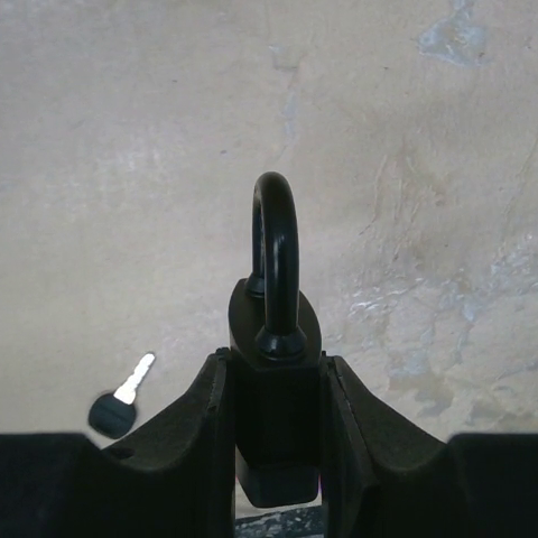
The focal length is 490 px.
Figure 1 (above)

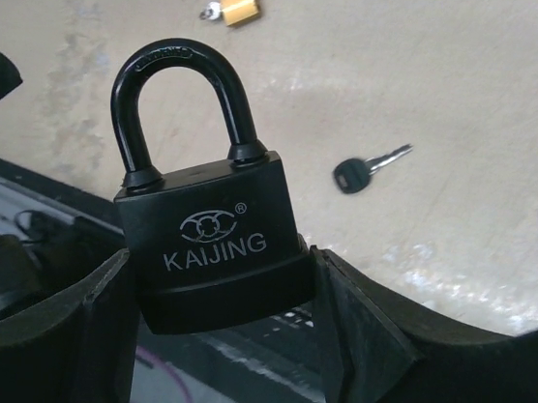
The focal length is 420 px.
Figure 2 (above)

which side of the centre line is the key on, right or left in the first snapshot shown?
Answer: left
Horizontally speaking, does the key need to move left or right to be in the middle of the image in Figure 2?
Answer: left
